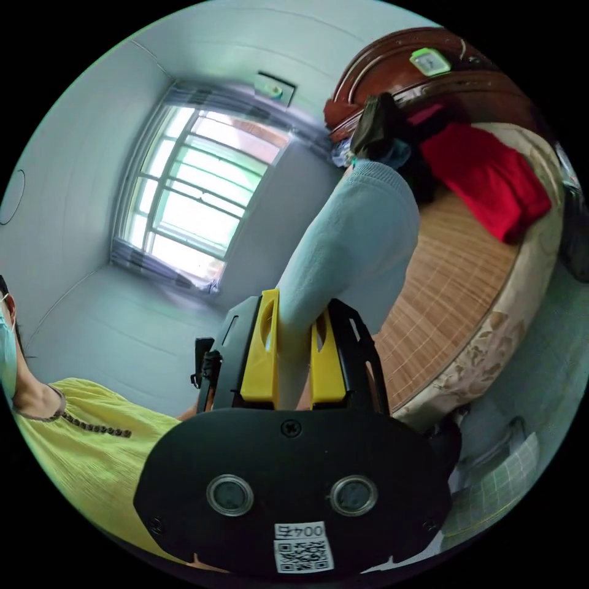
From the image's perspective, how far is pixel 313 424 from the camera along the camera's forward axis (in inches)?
1.80

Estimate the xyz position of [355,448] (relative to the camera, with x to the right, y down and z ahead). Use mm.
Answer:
(18, 45, 39)

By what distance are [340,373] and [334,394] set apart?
0.034 feet

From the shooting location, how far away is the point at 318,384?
6.6 centimetres

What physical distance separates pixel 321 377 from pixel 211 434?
0.158ft

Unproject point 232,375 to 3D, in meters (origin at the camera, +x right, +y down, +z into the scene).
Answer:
(-0.028, 0.033, 0.067)

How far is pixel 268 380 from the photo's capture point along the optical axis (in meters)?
0.066

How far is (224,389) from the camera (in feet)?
0.200

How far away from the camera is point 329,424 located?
46mm

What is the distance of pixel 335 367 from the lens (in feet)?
0.235

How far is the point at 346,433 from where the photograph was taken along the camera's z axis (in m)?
0.043

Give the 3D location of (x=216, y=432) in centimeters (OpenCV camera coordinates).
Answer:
(-2.6, 4.3, 4.2)

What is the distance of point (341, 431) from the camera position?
4.4cm

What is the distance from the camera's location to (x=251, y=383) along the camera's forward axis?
0.065 metres

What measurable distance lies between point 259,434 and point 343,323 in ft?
0.226
